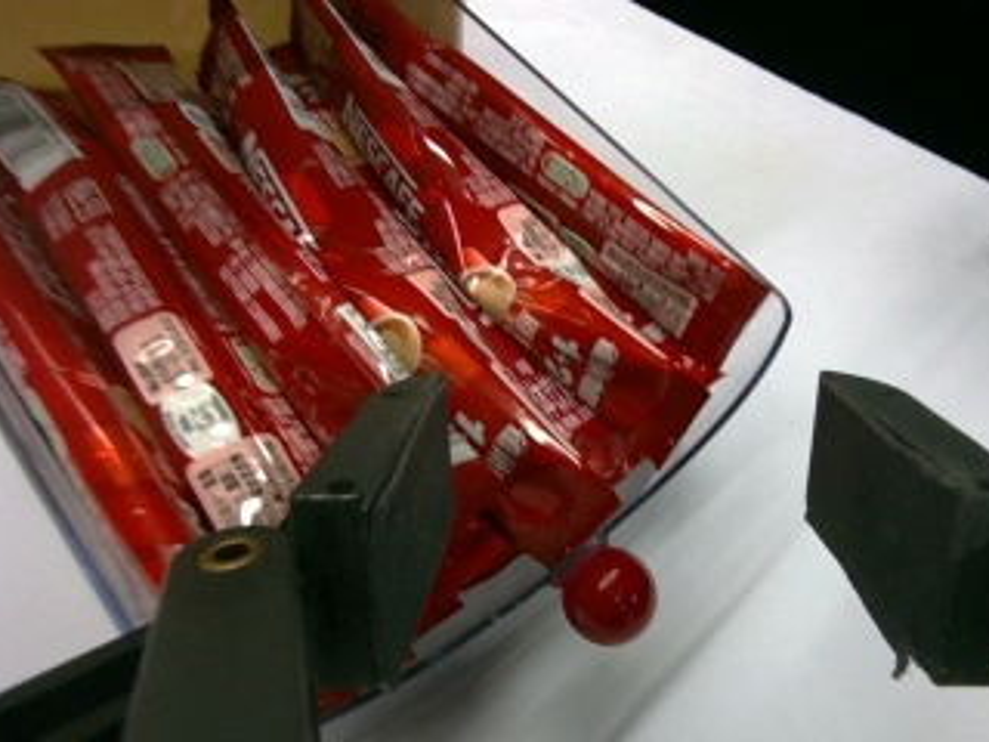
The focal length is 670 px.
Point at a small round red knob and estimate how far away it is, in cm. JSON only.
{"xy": [610, 595], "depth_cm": 11.9}
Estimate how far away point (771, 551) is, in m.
0.170
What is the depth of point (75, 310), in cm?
11.7
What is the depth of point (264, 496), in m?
0.101
